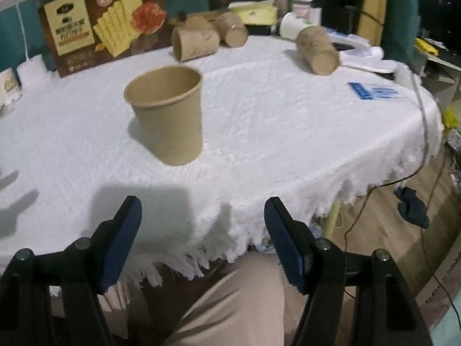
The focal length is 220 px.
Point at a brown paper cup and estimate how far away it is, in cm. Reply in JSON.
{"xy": [171, 127], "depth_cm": 19.8}
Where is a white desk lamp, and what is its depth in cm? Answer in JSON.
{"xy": [32, 71], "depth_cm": 49.8}
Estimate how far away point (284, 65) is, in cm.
39.4
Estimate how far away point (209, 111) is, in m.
0.304
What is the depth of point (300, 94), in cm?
31.1
